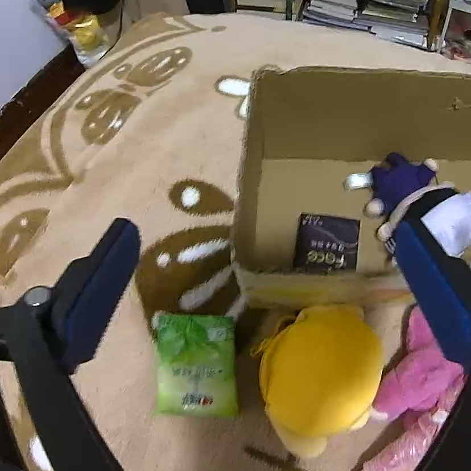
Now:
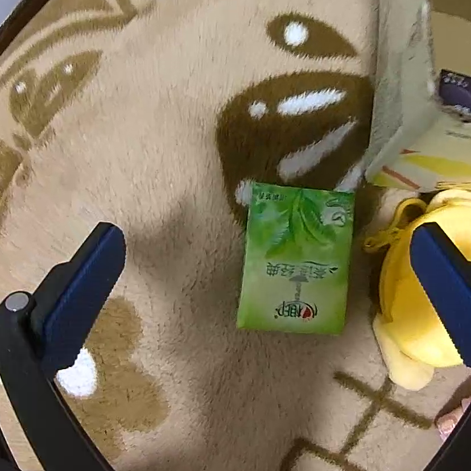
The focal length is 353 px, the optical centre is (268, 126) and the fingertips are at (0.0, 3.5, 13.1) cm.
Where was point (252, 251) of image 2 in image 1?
[161, 360]
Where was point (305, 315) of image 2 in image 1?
[204, 403]
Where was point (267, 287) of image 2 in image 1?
[173, 384]
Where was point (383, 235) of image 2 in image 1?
[260, 344]
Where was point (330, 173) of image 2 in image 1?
[224, 301]
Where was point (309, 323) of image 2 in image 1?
[208, 409]
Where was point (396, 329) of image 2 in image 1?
[277, 413]
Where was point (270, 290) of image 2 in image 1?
[176, 386]
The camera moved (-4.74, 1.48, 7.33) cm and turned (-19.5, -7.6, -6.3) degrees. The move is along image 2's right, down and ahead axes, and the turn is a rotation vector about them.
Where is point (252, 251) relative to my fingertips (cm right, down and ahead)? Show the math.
Same point in image 1: (161, 360)
Lens distortion: too large to triangulate
Estimated depth ≈ 15.9 cm
Right of the camera ≈ -0.7 cm
Down from the camera ≈ 5.9 cm
Offset = (right, down, depth) - fingertips = (-0.7, 5.9, 15.9) - (0.0, 3.5, 13.1) = (-0.7, 2.4, 2.8) cm
If I closed now, would that point be between the fingertips? no
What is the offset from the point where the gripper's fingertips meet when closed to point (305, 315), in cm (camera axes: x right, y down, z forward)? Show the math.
Same point in image 1: (204, 403)
Lens distortion: too large to triangulate
Estimated depth ≈ 14.7 cm
Right of the camera ≈ 1.8 cm
Down from the camera ≈ 8.9 cm
Offset = (right, down, depth) - fingertips = (1.8, 8.9, 14.7) - (0.0, 3.5, 13.1) = (1.8, 5.4, 1.6) cm
If I closed now, would that point be between the fingertips? no
